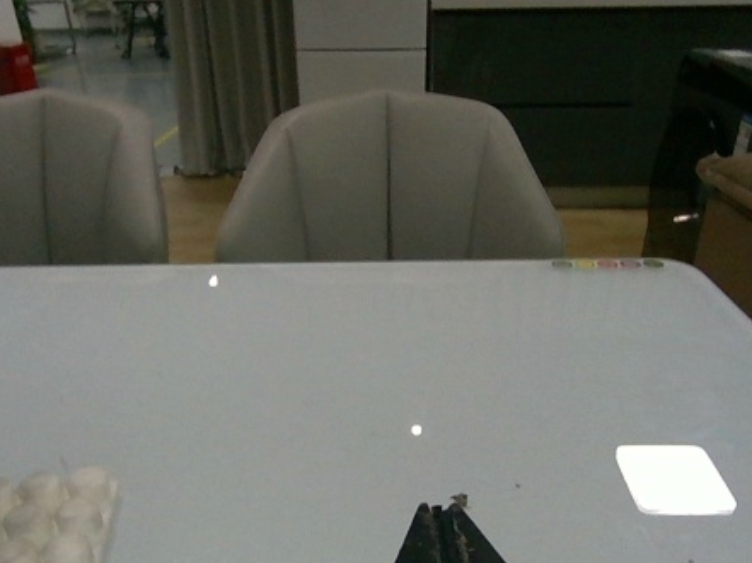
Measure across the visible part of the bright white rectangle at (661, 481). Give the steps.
True size ≈ 7.3 cm
Endpoints: (626, 481), (723, 481)
Size in pixels = 723 − 626 = 97 px
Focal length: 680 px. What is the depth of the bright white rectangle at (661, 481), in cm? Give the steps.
Distance from the camera = focal length × true size / size in pixels = 680 × 7.3 / 97 = 51.2 cm
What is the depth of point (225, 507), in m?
0.48
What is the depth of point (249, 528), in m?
0.46
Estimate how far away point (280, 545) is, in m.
0.45
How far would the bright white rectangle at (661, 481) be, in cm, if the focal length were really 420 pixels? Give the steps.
Distance from the camera = focal length × true size / size in pixels = 420 × 7.3 / 97 = 31.6 cm
